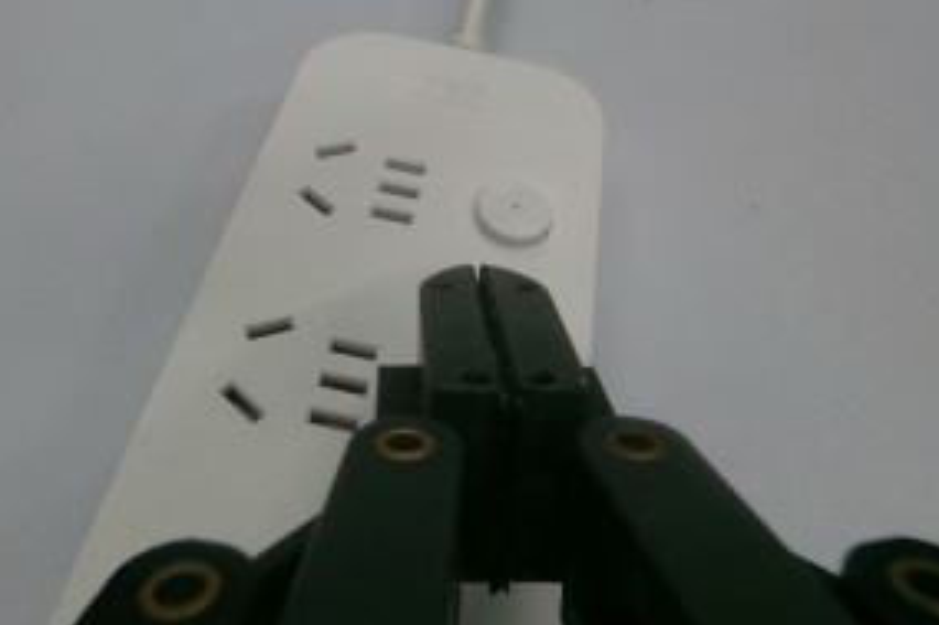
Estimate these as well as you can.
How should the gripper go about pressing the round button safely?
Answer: Keep the jaws closed and push gently straight down on the middle of the button, staying clear of the socket slots.
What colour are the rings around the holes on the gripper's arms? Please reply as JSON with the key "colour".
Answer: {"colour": "gold"}
How far off is the power strip at 365,289 from whoever took this picture?
Answer: 4.9 in.
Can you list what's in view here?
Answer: There is a power strip with a round button and a cord, lying on a plain pale surface, with the gripper's jaws in front of it.
Looking at the picture, what's the actual width of the round switch button at 514,209?
Answer: 0.6 in.
